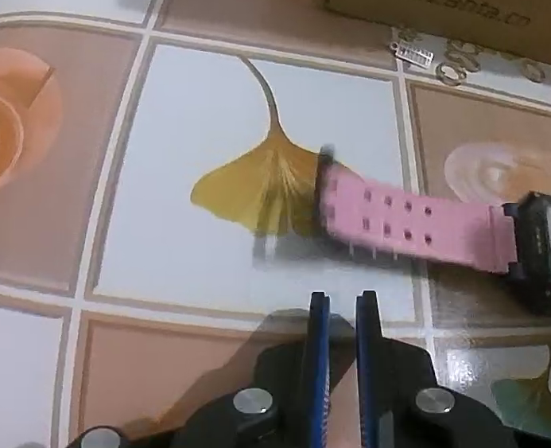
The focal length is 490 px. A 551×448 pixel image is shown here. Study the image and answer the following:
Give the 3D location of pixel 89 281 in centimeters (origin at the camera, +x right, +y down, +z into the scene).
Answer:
(-5.2, 1.6, 12.8)

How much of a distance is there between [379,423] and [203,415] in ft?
0.102

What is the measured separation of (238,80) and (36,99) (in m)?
0.072

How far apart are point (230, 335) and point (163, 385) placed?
23 millimetres

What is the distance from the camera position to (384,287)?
142mm

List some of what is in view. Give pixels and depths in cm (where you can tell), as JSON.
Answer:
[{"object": "tiled table", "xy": [21, 126], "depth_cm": 14.3}, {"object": "small rings", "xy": [456, 74]}, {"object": "pink watch", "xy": [498, 229], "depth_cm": 15.4}]

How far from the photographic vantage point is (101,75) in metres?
0.156

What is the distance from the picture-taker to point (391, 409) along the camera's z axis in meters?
0.084

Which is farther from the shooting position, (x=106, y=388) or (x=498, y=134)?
(x=498, y=134)

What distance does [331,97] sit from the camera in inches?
6.72

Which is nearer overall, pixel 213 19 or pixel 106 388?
pixel 106 388

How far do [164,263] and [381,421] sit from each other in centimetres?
7.6

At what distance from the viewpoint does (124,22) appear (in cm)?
16.9

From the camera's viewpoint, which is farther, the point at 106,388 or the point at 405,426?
the point at 106,388

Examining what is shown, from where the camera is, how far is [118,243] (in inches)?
5.27

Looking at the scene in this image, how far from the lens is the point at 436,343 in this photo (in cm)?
13.6

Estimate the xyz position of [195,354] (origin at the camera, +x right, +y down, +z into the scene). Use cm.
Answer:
(-2.1, 3.4, 12.5)

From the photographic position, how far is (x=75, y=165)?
0.463 feet
